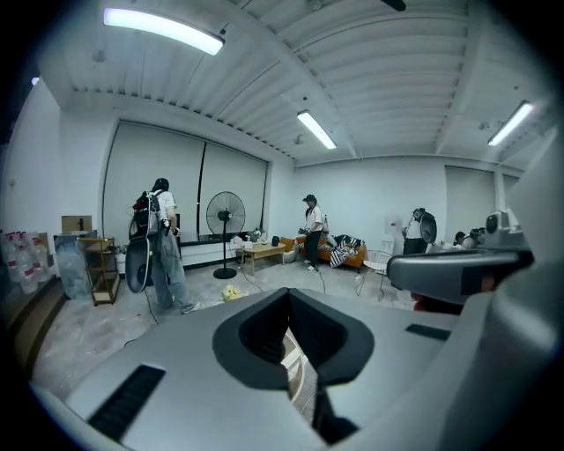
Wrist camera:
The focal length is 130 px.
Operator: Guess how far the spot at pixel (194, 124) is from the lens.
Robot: Somewhere near 171.4 centimeters.
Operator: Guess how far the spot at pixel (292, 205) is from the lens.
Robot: Somewhere near 406.2 centimeters.
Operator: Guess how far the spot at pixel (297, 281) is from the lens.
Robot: Somewhere near 209.6 centimeters.
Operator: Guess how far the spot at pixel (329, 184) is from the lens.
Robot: Somewhere near 339.0 centimeters.
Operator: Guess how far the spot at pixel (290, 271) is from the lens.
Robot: Somewhere near 246.3 centimeters.
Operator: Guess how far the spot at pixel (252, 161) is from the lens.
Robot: Somewhere near 305.1 centimeters.
